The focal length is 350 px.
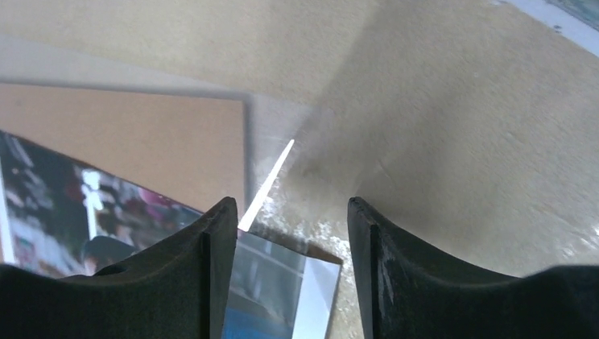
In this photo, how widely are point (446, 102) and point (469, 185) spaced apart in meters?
0.032

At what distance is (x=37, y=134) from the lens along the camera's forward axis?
0.246 m

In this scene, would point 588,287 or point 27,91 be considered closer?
point 588,287

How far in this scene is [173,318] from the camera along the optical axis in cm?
7.0

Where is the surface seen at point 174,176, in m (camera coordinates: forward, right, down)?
(0.196, -0.070, 0.004)

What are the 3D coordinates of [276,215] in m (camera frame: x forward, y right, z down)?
(0.173, -0.011, 0.023)

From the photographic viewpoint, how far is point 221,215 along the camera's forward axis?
11.7 cm

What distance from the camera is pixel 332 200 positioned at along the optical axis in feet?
0.518

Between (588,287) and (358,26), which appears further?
(358,26)

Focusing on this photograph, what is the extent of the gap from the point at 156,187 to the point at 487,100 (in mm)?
174

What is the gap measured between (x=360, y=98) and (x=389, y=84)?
0.041ft

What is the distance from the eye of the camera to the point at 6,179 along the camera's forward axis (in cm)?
27.7

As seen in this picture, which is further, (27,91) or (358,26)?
(27,91)

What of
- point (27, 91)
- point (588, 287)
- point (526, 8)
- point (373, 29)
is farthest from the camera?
point (27, 91)

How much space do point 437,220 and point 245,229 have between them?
0.311 ft

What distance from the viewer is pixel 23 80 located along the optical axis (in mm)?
241

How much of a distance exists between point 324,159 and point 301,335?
0.313 ft

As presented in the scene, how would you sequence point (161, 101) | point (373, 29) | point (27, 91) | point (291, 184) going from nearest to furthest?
point (373, 29)
point (291, 184)
point (161, 101)
point (27, 91)

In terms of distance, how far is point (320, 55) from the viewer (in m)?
0.145

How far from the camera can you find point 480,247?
0.135m

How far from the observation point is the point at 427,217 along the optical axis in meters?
0.141

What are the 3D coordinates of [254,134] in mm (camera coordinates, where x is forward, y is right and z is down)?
(168, -22, -17)

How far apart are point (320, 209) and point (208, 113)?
74 mm
